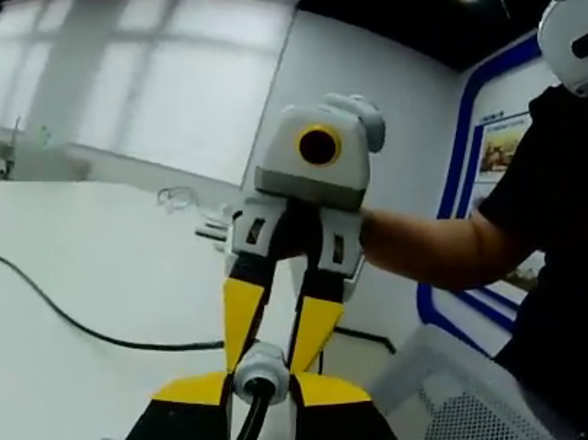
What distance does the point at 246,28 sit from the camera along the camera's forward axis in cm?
230.8

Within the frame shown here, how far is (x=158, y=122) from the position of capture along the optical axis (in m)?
2.358

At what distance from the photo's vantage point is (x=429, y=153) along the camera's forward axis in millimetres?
2504

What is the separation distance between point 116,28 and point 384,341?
397.0 centimetres

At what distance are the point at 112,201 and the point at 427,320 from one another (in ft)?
7.349

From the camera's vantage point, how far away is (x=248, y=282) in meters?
0.160

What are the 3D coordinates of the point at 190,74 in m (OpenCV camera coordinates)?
(-0.850, -1.264, 2.327)

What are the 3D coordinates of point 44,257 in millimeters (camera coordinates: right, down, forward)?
(-460, 65, 429)

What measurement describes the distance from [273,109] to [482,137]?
170.0 centimetres

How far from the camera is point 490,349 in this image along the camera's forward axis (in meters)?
1.411

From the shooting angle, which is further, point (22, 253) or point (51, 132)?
point (51, 132)

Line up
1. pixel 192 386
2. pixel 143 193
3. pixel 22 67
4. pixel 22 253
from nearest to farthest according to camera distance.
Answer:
pixel 192 386 < pixel 22 253 < pixel 143 193 < pixel 22 67

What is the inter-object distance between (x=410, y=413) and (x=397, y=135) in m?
2.547

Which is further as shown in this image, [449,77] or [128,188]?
[449,77]

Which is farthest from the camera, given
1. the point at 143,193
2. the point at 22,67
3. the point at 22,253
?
the point at 22,67

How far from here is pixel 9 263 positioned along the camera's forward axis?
0.345 meters

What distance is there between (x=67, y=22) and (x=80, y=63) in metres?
0.667

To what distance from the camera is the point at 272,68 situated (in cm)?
237.6

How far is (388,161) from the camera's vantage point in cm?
250.0

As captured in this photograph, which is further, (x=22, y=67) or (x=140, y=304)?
(x=22, y=67)

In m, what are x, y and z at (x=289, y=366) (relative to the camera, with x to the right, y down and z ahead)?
(-0.001, 0.066, 0.129)

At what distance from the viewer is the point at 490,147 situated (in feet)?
6.225

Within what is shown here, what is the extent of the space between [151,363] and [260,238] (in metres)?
0.241
